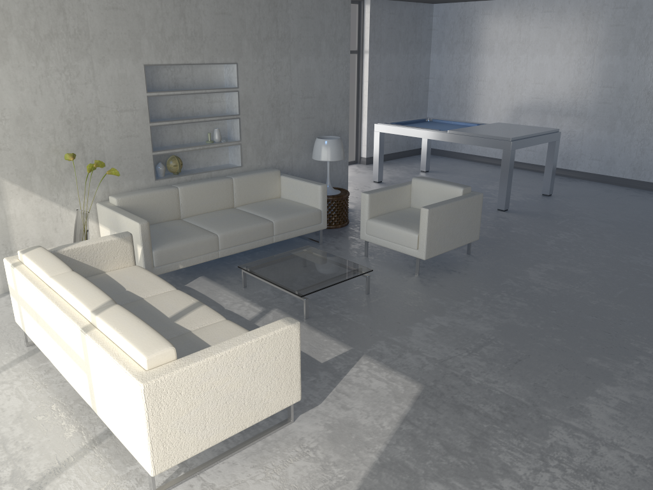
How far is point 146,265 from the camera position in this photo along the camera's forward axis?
4.26 metres

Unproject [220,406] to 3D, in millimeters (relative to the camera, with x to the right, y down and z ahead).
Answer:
(-462, 703, 2458)

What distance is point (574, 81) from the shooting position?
803 cm

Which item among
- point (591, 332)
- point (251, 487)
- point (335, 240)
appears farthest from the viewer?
point (335, 240)

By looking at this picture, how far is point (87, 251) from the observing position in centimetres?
372

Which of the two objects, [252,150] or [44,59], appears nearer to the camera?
[44,59]

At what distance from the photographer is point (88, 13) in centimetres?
433

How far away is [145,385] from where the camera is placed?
2174 millimetres

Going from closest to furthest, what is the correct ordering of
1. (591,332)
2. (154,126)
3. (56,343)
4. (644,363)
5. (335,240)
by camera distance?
(56,343) → (644,363) → (591,332) → (154,126) → (335,240)

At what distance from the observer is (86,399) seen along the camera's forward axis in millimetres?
2771

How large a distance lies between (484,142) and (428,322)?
11.0ft

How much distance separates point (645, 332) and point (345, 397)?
2187mm

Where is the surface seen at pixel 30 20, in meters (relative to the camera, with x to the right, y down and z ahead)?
(-2.13, -1.62, 4.08)

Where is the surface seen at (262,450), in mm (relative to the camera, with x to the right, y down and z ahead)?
(-305, 978, 2690)

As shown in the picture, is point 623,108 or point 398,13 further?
point 398,13

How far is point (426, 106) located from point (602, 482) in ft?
27.0

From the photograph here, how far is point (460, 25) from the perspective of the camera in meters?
9.15

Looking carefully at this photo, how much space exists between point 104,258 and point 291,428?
1833 mm

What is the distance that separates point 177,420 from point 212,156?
3706 millimetres

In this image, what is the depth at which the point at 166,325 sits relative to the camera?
3079 mm

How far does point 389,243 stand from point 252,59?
2.23 meters

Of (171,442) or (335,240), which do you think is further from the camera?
(335,240)

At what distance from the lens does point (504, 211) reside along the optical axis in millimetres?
6623
